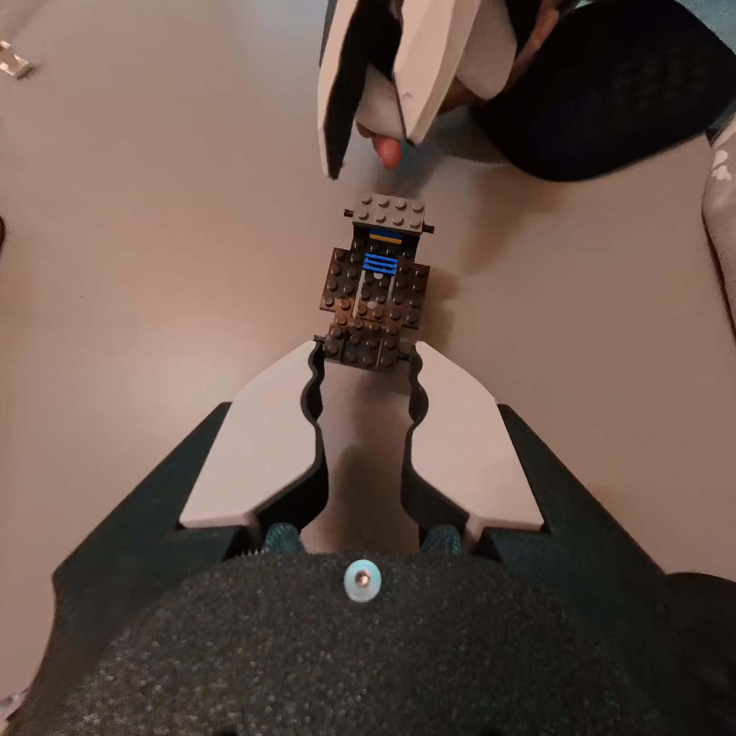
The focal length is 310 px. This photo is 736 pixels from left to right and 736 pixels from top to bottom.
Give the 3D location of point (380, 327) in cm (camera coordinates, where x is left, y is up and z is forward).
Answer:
(-0.6, 1.9, 14.4)

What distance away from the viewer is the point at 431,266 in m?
0.198

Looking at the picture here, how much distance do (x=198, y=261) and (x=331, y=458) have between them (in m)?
0.151

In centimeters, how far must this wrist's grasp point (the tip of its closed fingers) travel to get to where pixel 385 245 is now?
5.3

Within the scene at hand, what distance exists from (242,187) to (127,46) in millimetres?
176

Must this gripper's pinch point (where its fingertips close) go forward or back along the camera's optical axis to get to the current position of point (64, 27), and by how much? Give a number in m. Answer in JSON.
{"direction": "forward", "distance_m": 0.112}

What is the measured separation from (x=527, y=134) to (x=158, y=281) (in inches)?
10.22

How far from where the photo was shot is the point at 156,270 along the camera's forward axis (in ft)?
0.647

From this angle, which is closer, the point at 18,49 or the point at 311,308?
the point at 311,308

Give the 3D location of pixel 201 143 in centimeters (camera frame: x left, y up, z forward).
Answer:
(12.0, 16.2, 22.4)

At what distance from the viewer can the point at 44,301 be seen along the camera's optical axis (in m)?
0.191

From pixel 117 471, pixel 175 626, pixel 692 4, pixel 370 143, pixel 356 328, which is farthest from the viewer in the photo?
pixel 692 4

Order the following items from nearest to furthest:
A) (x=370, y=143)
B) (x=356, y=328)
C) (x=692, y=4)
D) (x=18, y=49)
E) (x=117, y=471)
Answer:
(x=356, y=328) → (x=117, y=471) → (x=370, y=143) → (x=18, y=49) → (x=692, y=4)

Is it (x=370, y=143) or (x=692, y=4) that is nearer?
(x=370, y=143)

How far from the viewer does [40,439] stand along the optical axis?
170mm

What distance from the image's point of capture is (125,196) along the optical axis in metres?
0.212

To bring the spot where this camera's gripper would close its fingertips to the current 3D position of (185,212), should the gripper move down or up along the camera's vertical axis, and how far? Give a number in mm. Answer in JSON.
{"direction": "up", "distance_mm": 95}

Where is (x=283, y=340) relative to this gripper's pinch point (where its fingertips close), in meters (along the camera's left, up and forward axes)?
(0.049, 0.007, 0.042)

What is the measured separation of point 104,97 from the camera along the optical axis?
0.235 m

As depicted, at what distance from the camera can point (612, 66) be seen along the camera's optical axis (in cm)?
21.4

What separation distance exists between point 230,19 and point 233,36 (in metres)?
0.022

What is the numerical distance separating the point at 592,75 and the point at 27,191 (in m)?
0.397

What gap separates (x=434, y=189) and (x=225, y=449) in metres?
0.215

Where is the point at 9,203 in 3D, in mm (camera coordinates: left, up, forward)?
(244, 112, 210)

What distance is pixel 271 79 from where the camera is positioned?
0.241 m

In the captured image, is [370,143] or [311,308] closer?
[311,308]

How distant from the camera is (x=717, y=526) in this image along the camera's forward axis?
15.8 centimetres
